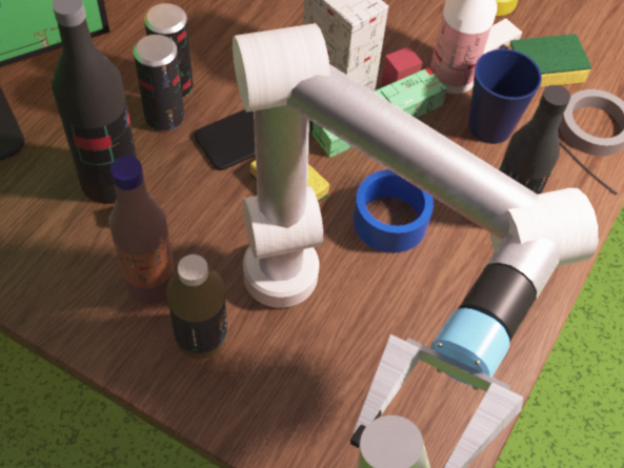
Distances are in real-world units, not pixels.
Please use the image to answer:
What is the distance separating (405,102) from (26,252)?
52.6cm

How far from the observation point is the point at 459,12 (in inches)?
44.80

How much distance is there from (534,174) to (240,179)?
377 mm

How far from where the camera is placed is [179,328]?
3.170 feet

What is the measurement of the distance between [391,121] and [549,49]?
0.580 metres

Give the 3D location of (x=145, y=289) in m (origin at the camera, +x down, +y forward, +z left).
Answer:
(0.064, 1.022, 0.191)

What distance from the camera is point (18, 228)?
3.609ft

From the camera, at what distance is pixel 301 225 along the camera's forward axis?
94.9cm

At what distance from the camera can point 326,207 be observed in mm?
1139

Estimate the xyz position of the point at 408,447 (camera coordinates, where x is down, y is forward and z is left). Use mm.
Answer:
(154, 635, -70)

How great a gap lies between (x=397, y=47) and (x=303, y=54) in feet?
1.810

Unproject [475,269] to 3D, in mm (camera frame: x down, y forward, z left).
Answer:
(45, 1100, -204)

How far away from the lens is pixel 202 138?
1.179m

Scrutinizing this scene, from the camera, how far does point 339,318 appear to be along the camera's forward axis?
105.5 centimetres

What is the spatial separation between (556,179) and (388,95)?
0.253m

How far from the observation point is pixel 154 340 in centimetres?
102.8

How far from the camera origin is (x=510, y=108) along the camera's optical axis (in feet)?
3.710
